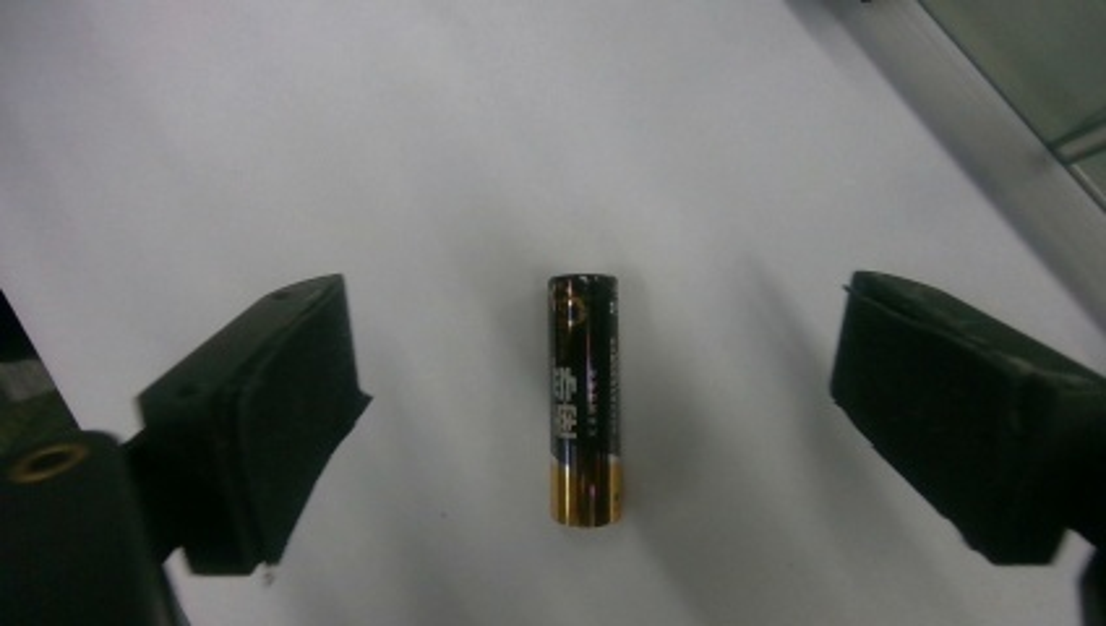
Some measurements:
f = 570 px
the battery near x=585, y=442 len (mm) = 48
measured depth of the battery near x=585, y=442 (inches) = 4
